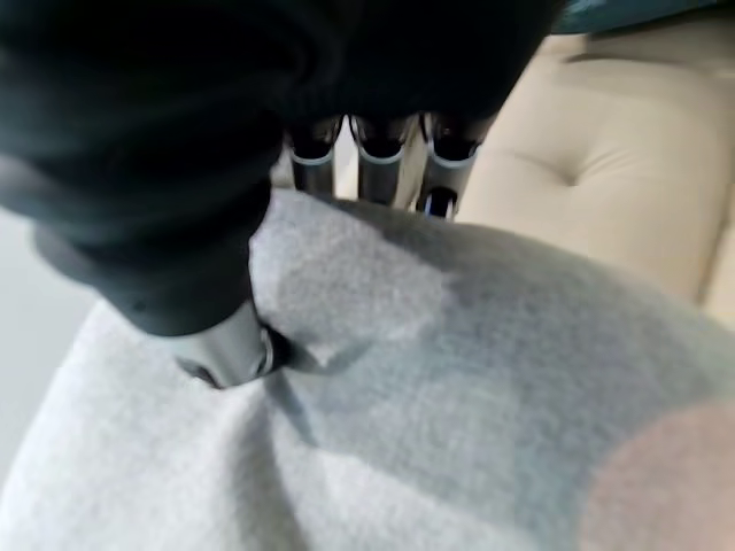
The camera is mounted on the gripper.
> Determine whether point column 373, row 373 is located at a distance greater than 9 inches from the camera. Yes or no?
No
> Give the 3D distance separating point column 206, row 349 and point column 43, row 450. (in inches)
3.1 inches
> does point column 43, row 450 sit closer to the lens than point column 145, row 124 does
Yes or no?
No
